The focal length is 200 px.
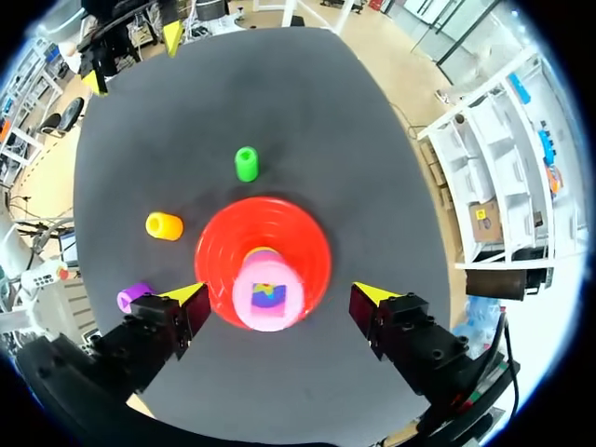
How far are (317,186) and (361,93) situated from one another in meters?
0.232

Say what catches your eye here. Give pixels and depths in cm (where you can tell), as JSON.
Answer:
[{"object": "dark table", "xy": [307, 112], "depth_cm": 29.0}, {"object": "purple plastic cylinder", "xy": [133, 296]}, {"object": "green plastic cylinder", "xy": [246, 164], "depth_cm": 21.4}, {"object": "pink plastic cylinder", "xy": [267, 296]}, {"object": "orange plastic cylinder", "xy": [166, 225], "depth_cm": 19.6}]

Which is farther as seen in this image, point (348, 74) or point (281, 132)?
point (348, 74)

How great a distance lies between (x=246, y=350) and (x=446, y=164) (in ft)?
5.008

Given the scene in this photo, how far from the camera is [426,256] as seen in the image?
281mm

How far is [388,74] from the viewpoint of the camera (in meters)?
1.326

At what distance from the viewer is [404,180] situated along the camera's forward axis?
29.5 centimetres

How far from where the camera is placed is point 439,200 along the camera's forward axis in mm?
1178

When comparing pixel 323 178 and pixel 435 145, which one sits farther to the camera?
pixel 435 145

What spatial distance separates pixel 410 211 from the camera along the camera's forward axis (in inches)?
11.34

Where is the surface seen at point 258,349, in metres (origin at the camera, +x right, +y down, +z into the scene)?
(-0.039, 0.185, 0.229)

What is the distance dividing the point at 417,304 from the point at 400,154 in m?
0.322

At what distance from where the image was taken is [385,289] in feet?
0.867

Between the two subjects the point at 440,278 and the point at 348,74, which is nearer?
the point at 440,278

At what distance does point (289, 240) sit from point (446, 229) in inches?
60.84

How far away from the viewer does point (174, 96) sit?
26.7 centimetres

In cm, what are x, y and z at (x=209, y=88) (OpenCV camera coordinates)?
(-13.8, -22.9, 27.6)

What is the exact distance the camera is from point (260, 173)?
26.5cm
